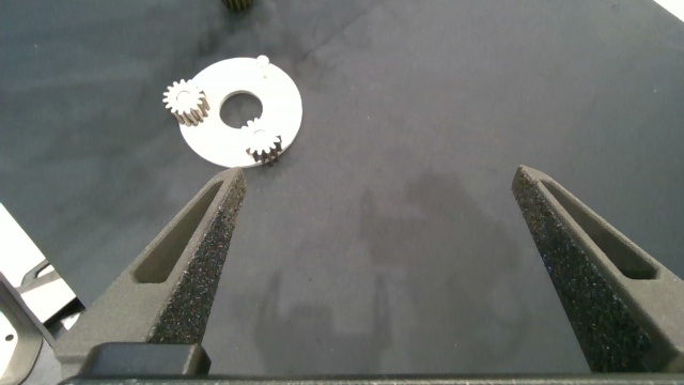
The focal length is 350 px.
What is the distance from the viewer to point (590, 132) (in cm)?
42.9

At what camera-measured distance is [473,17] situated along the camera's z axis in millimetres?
466

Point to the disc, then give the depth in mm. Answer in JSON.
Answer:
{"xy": [280, 102], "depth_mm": 402}

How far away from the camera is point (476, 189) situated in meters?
0.396

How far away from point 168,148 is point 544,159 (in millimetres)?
436

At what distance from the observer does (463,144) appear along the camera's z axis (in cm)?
41.0

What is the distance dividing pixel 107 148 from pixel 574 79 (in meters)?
0.574

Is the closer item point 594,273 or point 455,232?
point 594,273

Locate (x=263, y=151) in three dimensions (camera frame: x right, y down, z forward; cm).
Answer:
(-8.7, -4.4, 36.2)

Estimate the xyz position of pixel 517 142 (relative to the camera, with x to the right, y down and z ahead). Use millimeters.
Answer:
(206, -61, 417)

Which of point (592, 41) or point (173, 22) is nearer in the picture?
point (173, 22)

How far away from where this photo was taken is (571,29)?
47.3 centimetres

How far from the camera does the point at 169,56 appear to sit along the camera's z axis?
417 millimetres

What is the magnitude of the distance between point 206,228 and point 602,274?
0.322ft

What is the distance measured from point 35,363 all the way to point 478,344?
460 mm

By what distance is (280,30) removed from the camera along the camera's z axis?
17.25 inches

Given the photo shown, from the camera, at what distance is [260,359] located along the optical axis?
0.332 metres

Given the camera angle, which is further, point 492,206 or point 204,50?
point 204,50
